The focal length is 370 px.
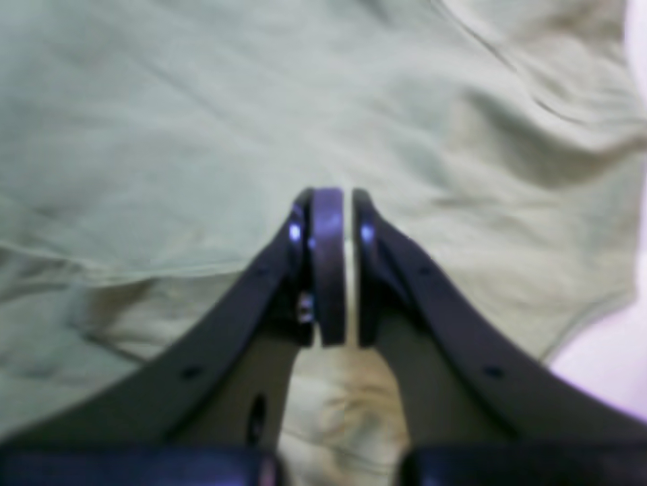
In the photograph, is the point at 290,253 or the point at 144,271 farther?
the point at 144,271

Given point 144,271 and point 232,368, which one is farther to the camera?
point 144,271

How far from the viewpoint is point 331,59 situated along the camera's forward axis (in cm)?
17.5

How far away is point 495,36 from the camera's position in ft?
0.614

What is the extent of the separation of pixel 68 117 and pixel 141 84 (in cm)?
3.3

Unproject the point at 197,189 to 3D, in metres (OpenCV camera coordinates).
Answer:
(-0.056, -0.024, 0.168)

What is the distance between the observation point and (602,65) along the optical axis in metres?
0.198

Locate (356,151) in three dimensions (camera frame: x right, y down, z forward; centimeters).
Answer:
(1.6, -4.4, 17.8)

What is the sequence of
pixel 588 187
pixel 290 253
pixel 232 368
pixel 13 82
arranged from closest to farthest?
pixel 232 368 → pixel 290 253 → pixel 13 82 → pixel 588 187

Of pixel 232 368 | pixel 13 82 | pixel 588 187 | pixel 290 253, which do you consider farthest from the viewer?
pixel 588 187

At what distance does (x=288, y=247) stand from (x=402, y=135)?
0.114m

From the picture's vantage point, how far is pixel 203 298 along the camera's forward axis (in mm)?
168

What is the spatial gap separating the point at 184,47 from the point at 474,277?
0.577 feet

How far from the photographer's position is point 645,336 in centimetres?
20.9

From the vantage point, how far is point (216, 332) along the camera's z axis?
0.222 ft

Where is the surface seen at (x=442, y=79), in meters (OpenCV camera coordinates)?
(0.060, -0.083, 0.184)

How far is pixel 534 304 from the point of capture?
0.646ft

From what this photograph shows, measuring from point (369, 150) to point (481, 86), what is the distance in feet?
0.231

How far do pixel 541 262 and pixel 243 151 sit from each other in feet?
0.546

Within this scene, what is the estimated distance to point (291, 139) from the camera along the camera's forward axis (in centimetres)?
17.4

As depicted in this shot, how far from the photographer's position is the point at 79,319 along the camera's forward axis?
161mm

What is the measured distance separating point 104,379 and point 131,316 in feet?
0.095

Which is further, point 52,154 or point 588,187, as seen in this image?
point 588,187
